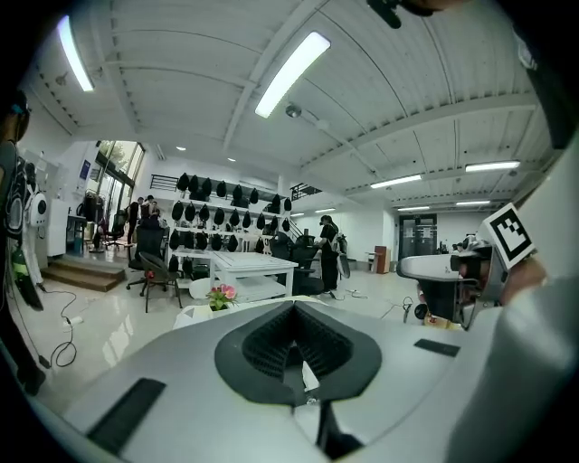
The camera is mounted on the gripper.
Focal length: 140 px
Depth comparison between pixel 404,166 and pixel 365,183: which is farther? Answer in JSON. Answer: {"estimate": "pixel 365,183"}
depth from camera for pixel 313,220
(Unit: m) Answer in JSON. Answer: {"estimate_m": 5.73}
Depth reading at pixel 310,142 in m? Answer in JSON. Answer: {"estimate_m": 2.34}
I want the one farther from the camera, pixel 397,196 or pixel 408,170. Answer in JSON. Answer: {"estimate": "pixel 397,196"}
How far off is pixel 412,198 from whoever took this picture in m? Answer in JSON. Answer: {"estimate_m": 4.01}
